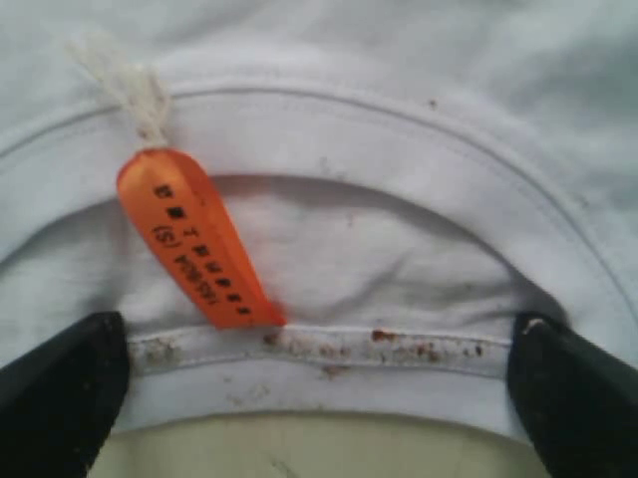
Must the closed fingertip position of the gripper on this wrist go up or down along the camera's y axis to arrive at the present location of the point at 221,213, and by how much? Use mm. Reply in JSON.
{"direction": "up", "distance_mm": 33}

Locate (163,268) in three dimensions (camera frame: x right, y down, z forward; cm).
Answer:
(-3.5, 1.2, 11.3)

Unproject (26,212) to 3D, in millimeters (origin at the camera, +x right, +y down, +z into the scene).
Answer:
(-60, -1, 102)

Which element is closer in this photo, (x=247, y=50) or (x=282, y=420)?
(x=247, y=50)

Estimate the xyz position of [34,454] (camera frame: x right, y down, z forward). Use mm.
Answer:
(-48, 40, 83)

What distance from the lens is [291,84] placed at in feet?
0.33

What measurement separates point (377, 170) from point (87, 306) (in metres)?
0.07

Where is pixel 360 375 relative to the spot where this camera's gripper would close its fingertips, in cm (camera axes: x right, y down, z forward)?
(0.9, 0.9, 0.5)

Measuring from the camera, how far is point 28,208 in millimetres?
102

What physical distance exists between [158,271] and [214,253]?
0.064ft

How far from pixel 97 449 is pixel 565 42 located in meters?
0.13

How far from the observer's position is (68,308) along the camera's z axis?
0.11 metres

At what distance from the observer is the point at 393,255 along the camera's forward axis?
0.11 m

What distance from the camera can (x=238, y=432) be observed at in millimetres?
128

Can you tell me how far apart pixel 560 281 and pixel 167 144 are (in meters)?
0.09

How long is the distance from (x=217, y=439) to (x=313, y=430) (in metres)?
0.03

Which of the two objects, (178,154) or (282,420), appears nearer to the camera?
(178,154)

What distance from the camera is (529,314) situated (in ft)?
0.38

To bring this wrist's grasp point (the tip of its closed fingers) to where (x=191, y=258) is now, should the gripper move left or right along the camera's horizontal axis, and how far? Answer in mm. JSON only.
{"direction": "left", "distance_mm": 28}

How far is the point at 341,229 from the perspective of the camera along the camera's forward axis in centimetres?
11.0

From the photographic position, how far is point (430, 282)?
0.373ft

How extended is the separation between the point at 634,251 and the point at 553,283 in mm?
21

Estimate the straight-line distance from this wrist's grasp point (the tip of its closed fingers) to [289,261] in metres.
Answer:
0.03

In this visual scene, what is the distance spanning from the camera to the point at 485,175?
10.8cm
